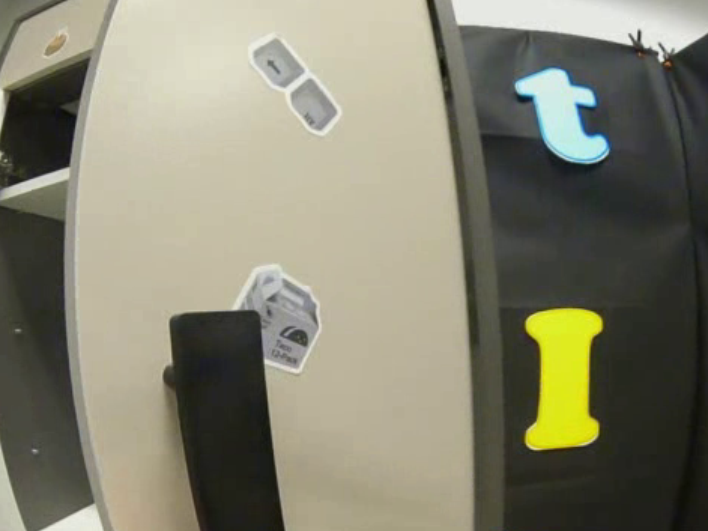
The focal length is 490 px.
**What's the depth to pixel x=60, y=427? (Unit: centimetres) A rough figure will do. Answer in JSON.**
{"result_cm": 51}

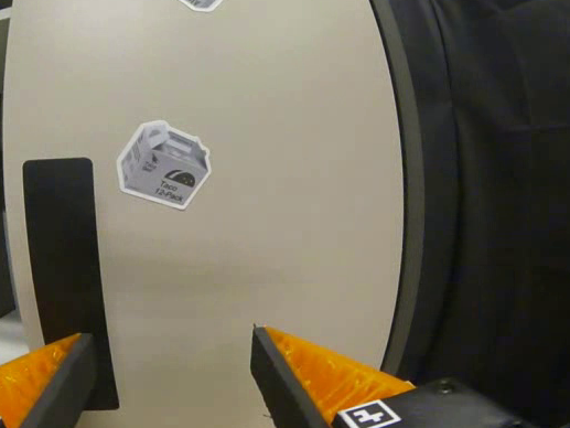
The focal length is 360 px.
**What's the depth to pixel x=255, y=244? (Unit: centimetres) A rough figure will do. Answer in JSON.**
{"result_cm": 23}

